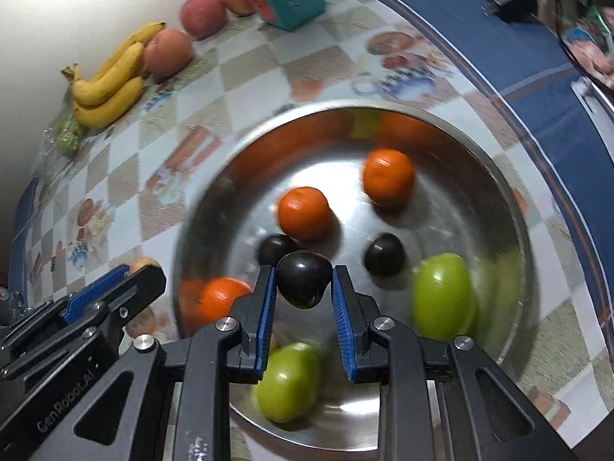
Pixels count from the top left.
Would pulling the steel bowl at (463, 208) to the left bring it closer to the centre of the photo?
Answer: yes
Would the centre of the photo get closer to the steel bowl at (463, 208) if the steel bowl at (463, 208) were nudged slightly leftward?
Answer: yes
